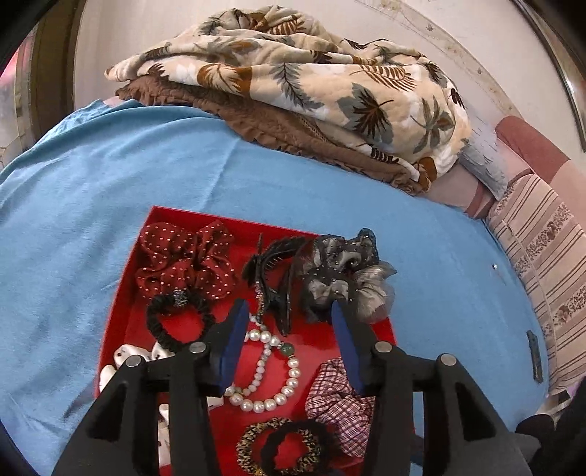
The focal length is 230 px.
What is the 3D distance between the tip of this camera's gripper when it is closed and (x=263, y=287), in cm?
5.0

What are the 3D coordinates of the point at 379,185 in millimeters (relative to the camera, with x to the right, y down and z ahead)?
(206, -142, 487)

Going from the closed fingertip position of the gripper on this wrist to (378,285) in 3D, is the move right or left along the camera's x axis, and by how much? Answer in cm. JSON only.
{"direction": "right", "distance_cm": 7.7}

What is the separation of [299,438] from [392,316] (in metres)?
0.179

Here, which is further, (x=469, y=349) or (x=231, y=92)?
(x=231, y=92)

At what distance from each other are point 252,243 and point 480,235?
75.3cm

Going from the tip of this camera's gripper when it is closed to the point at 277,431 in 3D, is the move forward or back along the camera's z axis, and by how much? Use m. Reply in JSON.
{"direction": "back", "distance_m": 0.022}

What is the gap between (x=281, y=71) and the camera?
0.342 metres

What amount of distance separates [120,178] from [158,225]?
0.538 feet

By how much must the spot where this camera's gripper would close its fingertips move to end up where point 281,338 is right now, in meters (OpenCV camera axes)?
(-0.008, 0.046, 0.054)

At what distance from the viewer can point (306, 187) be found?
1.206 feet

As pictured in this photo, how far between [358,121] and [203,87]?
1.124 ft

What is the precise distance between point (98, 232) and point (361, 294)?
0.903 feet

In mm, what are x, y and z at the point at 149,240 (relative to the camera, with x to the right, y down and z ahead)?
(-117, -5, 160)

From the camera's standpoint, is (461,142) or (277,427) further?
(461,142)

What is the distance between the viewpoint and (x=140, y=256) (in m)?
0.162

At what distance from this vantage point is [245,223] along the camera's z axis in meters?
0.216

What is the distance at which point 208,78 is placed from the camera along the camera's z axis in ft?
1.058

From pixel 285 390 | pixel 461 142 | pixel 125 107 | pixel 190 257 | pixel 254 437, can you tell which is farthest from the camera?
pixel 461 142

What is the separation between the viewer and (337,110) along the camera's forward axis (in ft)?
1.217

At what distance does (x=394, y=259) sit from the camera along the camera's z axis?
0.320m

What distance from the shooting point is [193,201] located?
260mm

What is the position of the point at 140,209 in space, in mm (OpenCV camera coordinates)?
(-179, -42, 221)

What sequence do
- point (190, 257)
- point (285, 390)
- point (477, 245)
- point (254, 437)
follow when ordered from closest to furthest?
point (254, 437)
point (285, 390)
point (190, 257)
point (477, 245)

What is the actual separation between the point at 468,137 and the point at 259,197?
545mm

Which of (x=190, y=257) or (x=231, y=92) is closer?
(x=190, y=257)

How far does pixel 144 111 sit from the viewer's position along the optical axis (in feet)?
1.025
